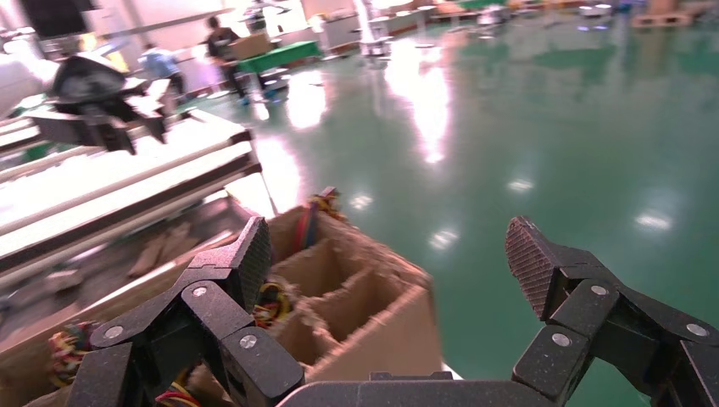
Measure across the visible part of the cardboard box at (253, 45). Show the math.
Physical span ~ 56.2 cm
Edge pixels: (232, 52), (268, 41)
Span in pixels = sqrt((268 - 232)**2 + (52 - 41)**2) = 38 px
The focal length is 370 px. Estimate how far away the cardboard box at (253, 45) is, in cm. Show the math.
Depth = focal length * physical span / span in pixels = 370 * 56.2 / 38 = 547.2 cm
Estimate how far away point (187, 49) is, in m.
5.69
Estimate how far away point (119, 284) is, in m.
1.37
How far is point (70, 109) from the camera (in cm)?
34.2
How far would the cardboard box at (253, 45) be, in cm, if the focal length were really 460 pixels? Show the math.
Depth = focal length * physical span / span in pixels = 460 * 56.2 / 38 = 680.3 cm
